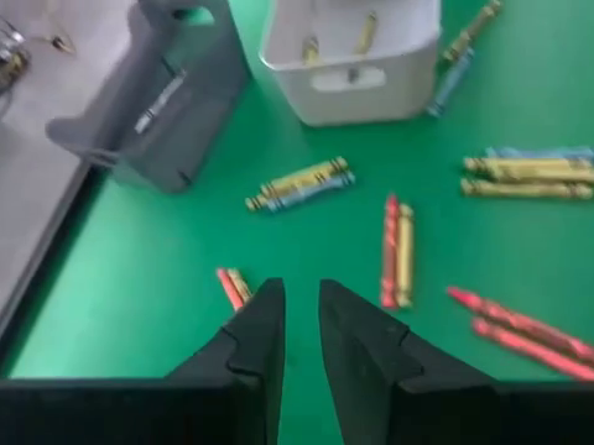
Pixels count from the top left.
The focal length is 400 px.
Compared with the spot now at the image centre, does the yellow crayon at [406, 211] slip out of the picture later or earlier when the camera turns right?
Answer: later
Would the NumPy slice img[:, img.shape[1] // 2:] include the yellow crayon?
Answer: yes
